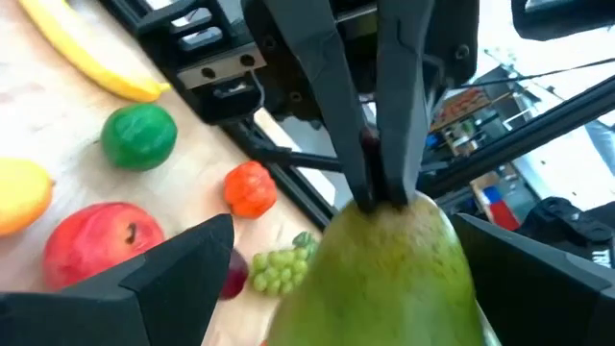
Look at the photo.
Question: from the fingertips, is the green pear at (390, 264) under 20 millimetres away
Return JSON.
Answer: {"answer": false}

